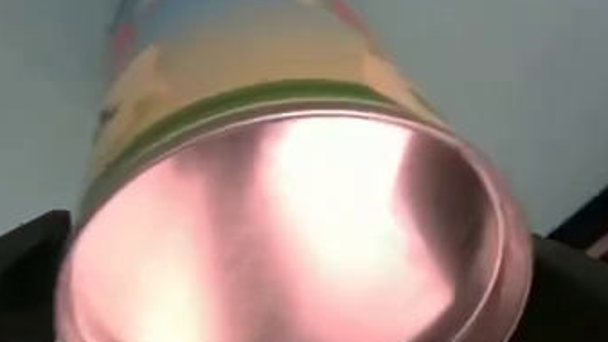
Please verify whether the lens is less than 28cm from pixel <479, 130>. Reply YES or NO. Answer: YES.
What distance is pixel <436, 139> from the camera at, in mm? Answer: 76mm or so.
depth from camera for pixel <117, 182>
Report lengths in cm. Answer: 6.7cm or so.
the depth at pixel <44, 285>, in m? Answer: The camera is 0.087m from pixel <44, 285>.
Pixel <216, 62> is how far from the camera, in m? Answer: 0.081m.
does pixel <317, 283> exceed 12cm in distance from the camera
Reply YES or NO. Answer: NO.
